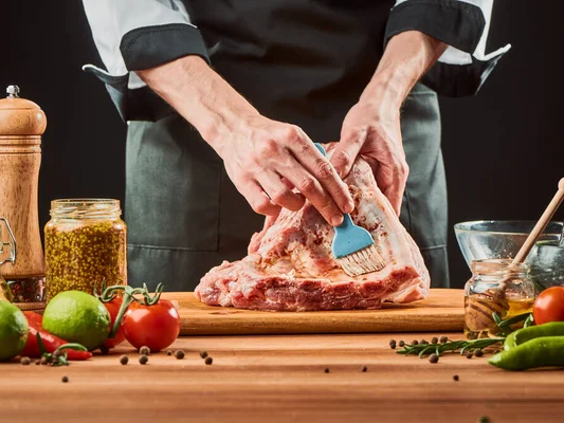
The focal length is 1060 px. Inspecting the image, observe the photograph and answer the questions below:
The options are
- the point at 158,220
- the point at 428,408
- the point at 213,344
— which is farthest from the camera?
the point at 158,220

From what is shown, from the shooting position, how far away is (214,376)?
1.98 meters

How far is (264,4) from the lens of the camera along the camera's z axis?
347 cm

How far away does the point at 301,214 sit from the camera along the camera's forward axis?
283cm

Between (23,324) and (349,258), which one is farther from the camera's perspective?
(349,258)

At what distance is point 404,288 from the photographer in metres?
2.69

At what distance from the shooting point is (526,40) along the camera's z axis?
5016 millimetres

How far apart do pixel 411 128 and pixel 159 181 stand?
2.94 feet

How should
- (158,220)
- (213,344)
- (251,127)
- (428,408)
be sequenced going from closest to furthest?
(428,408) < (213,344) < (251,127) < (158,220)

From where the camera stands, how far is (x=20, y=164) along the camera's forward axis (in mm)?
2612

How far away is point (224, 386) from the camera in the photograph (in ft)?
6.19

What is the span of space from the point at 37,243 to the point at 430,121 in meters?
1.60

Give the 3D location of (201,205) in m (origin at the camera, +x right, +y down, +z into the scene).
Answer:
(-0.27, -0.02, 3.61)

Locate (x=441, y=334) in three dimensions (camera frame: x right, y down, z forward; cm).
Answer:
(38, 29, 253)

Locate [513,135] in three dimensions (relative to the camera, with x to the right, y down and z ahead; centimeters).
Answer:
(111, -36, 508)

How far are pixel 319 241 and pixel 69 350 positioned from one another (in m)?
0.89

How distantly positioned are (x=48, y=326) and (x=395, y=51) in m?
1.62

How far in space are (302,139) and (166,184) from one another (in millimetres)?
1039

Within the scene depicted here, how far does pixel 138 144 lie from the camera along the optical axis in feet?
12.3

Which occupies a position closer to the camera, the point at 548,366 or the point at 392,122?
the point at 548,366

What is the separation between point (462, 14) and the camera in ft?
11.3

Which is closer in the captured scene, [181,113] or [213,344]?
[213,344]

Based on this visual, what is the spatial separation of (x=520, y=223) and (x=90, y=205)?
118cm
